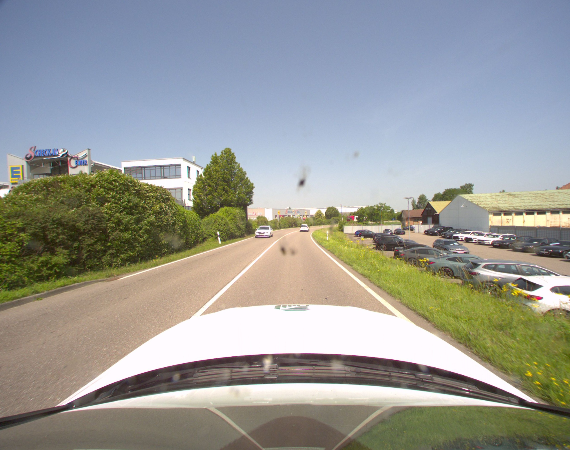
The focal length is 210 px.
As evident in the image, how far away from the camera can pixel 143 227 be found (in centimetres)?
858

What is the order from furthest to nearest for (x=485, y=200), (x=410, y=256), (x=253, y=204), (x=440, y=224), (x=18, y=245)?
1. (x=440, y=224)
2. (x=485, y=200)
3. (x=253, y=204)
4. (x=410, y=256)
5. (x=18, y=245)

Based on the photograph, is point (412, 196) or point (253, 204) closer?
point (253, 204)

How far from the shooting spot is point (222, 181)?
25879 mm

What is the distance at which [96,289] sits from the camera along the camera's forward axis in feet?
17.6

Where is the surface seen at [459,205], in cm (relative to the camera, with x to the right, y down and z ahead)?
(3577, -387, 4470)

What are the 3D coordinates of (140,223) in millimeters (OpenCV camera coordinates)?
(-5930, -4, 8530)

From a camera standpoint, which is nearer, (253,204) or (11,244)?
(11,244)

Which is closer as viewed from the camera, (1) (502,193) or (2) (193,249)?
(2) (193,249)

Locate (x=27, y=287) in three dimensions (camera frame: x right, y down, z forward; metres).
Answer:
(-6.23, 1.49, 5.08)

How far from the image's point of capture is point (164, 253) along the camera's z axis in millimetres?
10554

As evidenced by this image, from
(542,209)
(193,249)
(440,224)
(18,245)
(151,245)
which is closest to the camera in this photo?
(18,245)

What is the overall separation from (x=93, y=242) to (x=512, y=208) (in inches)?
1979

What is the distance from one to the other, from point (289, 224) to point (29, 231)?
61.0 m

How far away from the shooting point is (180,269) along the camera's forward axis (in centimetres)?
768

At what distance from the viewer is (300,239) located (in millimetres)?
22508

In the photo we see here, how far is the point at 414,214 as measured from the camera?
76.4 m

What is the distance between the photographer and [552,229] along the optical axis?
1048 inches

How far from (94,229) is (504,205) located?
5104cm

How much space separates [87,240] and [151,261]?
2421 millimetres

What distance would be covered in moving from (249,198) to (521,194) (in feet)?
164

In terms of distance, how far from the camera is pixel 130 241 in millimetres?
7994

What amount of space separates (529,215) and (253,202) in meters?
42.6
